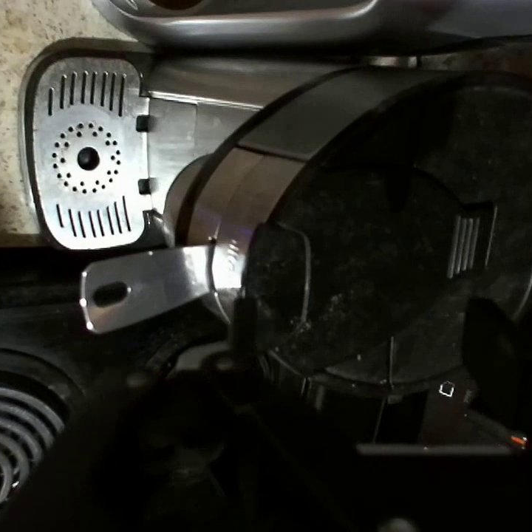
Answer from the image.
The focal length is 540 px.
The distance between the camera and the slotted silver handle comes out to 199 mm.
The width across the slotted silver handle works out to 25 mm.
In the real world, the longest dimension of the slotted silver handle is about 51 mm.
